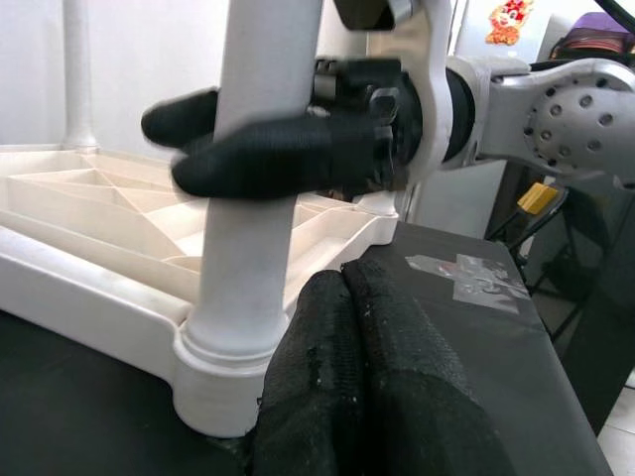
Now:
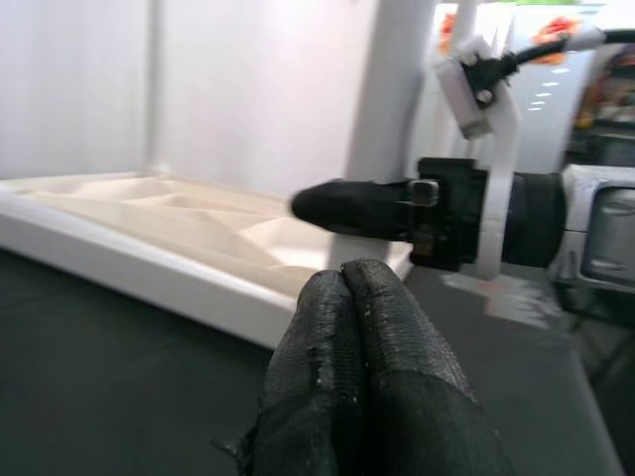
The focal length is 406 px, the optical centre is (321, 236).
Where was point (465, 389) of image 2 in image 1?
on the gripper
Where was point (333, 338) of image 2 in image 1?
on the gripper
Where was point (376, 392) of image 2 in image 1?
on the gripper
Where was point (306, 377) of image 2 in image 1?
on the gripper
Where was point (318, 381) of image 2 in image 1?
on the gripper
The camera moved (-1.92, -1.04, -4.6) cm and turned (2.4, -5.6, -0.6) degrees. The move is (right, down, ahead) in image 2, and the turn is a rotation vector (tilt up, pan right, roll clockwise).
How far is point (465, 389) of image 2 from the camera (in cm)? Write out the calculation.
Match in image 1: it moves with the camera, so can't triangulate
Estimated depth ≈ 6.0 cm
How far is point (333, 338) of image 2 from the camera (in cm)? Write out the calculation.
Match in image 1: it moves with the camera, so can't triangulate
Estimated depth ≈ 6.6 cm
